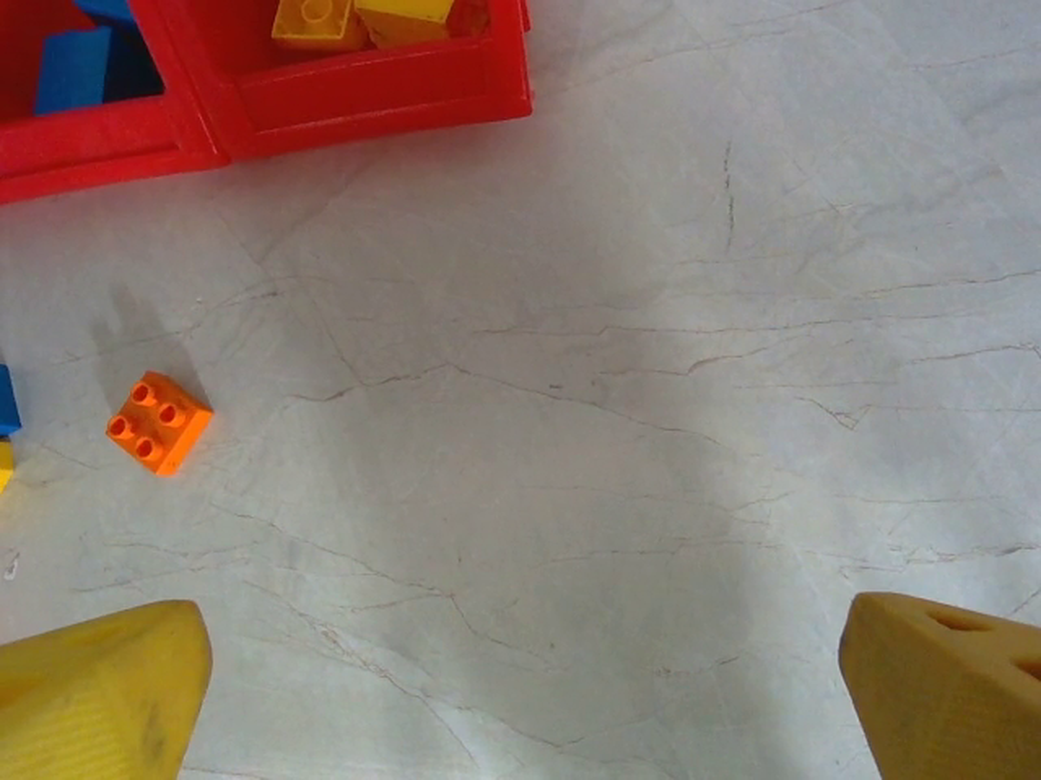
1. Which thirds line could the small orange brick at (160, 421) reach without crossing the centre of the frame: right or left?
left
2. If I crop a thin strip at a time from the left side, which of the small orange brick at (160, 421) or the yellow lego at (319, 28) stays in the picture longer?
the yellow lego
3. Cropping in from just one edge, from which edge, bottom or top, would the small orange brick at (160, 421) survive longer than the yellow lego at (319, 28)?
top
